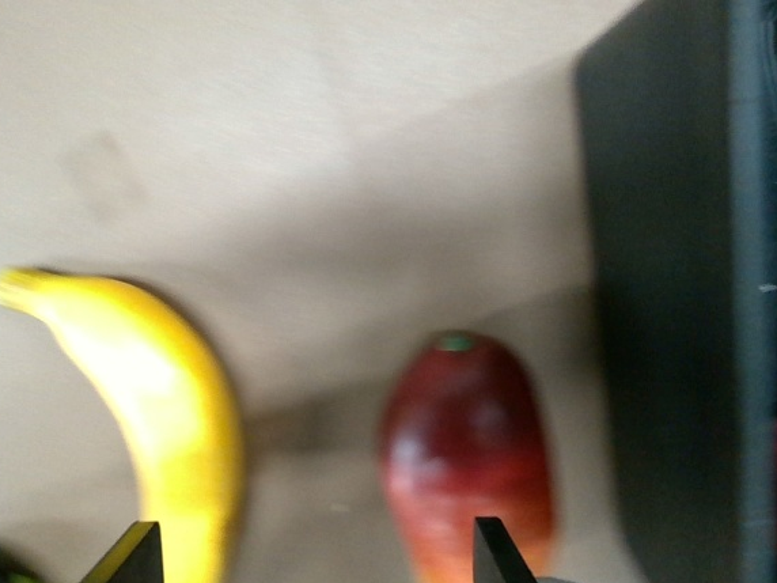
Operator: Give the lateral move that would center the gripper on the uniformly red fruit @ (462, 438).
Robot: right: 4.6 cm
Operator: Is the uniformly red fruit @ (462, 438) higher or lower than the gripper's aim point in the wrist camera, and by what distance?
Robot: up: 2.6 cm
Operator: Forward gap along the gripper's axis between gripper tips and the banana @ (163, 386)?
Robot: 3.2 cm
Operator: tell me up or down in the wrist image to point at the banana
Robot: up
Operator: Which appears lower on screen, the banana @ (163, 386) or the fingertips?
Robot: the fingertips
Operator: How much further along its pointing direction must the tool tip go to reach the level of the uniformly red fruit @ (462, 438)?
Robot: 1.2 cm
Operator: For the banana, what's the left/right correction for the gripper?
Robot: left: 5.9 cm
